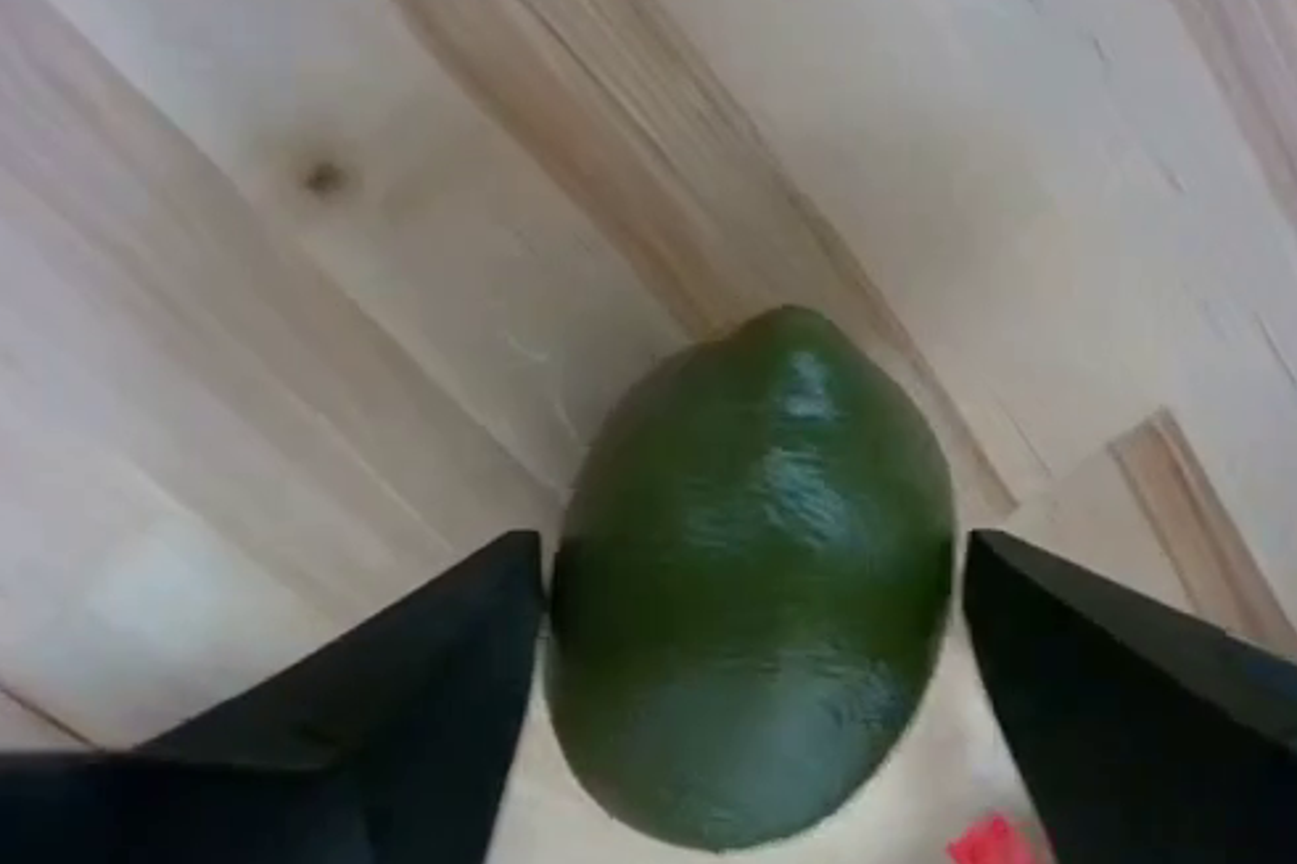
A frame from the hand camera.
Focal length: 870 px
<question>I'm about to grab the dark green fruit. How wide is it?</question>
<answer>0.049 meters</answer>
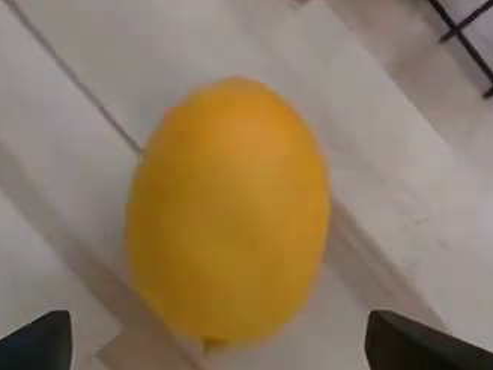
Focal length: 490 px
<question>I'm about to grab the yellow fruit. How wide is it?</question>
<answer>0.053 meters</answer>
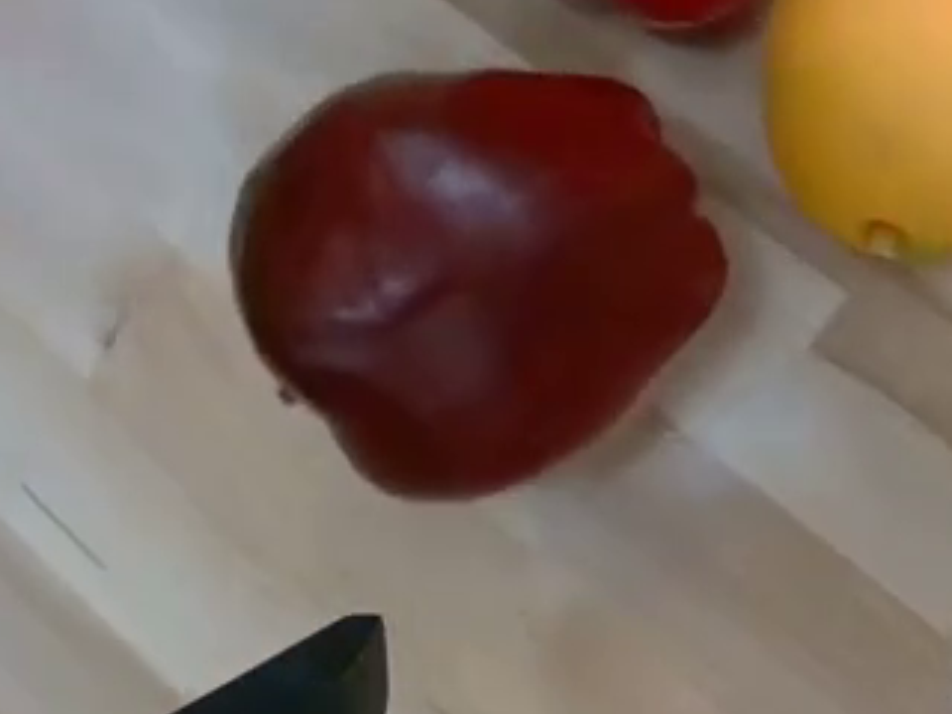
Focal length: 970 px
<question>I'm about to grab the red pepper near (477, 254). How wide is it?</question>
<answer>0.078 meters</answer>
